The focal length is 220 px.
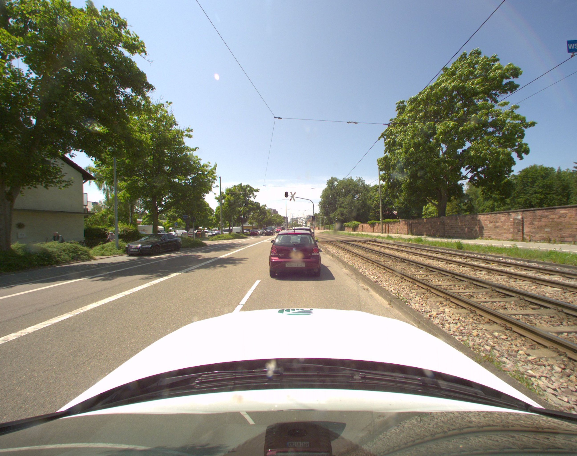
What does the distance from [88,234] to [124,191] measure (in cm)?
501

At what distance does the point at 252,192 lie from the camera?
52.6 m

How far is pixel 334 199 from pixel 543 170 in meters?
52.6

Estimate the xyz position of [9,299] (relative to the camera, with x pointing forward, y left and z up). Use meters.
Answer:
(5.14, 6.75, -1.71)

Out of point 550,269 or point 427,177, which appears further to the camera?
point 427,177

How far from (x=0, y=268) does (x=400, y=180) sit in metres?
26.7

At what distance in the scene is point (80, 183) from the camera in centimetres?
1922

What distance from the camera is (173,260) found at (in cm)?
1113

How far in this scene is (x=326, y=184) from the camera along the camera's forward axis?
244ft

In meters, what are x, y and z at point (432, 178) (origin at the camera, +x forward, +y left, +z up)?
(21.03, -13.61, 4.66)

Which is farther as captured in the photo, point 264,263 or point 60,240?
point 60,240

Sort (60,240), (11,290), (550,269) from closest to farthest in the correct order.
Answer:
(11,290)
(550,269)
(60,240)

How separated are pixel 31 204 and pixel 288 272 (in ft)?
71.4

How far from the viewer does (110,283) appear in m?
6.36

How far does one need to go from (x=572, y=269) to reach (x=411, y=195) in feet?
59.5

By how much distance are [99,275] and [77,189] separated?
16.8 meters

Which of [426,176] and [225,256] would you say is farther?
[426,176]

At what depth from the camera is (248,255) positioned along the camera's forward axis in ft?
40.1

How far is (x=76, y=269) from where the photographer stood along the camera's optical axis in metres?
9.78

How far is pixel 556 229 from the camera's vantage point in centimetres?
1210

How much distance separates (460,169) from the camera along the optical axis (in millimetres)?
25101

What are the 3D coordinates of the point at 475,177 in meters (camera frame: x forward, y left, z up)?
(21.28, -18.05, 4.78)

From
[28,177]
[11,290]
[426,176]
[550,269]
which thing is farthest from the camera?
[426,176]
